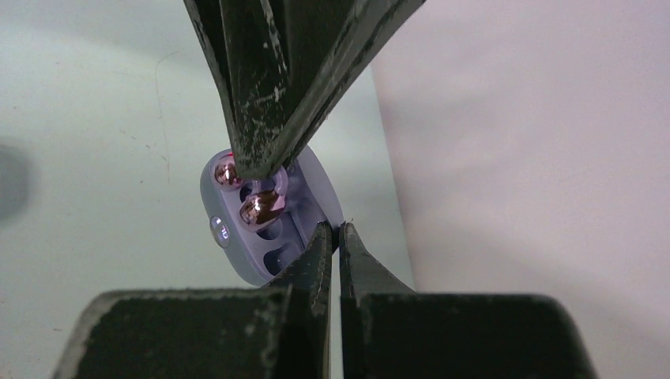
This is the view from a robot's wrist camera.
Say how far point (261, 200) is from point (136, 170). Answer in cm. Approx. 25.8 cm
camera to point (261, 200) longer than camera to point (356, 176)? Nope
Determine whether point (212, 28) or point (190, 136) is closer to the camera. Point (212, 28)
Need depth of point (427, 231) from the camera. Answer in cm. Approx. 58.4 cm
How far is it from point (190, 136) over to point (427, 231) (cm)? Approx. 39.9 cm
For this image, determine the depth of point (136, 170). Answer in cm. Approx. 33.8 cm
